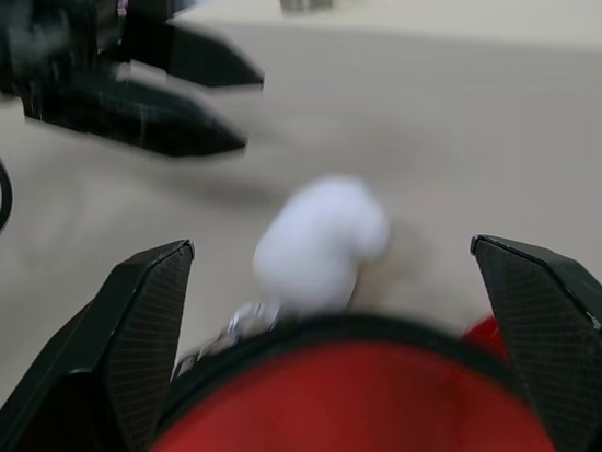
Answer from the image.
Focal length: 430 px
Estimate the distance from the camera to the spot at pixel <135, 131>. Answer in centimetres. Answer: about 15.8 centimetres
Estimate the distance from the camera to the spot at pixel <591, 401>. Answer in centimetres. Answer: about 6.8 centimetres
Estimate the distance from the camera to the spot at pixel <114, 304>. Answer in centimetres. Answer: about 6.8 centimetres
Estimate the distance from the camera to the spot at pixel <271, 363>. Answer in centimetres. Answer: about 15.4 centimetres
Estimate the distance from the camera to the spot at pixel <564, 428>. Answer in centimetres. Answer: about 7.4 centimetres
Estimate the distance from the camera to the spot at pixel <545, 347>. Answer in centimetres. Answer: about 7.9 centimetres
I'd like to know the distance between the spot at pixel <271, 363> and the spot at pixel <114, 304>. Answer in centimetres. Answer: about 9.5 centimetres
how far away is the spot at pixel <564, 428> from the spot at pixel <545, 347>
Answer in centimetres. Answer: about 1.3 centimetres
